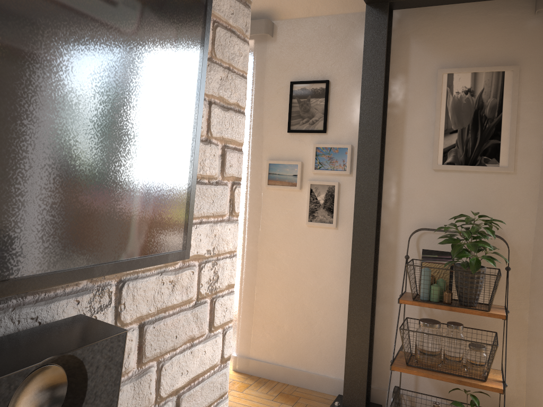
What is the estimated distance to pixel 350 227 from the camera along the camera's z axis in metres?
2.89

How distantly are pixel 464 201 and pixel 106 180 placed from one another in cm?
246

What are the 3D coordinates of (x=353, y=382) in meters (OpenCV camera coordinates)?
(0.47, 1.14, 2.68)

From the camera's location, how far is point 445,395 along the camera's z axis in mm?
2642

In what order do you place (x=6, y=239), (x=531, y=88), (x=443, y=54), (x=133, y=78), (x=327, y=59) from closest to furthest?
(x=6, y=239)
(x=133, y=78)
(x=531, y=88)
(x=443, y=54)
(x=327, y=59)

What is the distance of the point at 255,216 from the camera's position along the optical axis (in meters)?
3.12

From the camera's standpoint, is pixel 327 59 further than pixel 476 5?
Yes

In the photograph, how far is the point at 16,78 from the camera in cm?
41

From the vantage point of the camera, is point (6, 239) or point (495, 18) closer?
point (6, 239)

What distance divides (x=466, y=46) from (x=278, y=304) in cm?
194

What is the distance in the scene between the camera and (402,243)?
9.06 ft

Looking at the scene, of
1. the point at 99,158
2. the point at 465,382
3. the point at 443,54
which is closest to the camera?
the point at 99,158

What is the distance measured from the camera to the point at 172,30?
596 mm

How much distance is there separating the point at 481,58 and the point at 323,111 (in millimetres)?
945

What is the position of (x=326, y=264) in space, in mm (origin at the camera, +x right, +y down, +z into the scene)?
(345, 510, 2950)

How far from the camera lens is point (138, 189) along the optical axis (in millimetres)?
564

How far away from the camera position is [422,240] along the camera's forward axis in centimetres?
272

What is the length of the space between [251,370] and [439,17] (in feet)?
8.21

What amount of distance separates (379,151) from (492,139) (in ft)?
1.99

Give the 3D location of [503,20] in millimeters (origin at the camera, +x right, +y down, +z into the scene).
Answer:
(1271, -891, 2574)

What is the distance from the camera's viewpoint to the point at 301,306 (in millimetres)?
3011

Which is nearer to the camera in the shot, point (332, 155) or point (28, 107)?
point (28, 107)

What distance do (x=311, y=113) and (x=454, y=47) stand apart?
0.92 meters
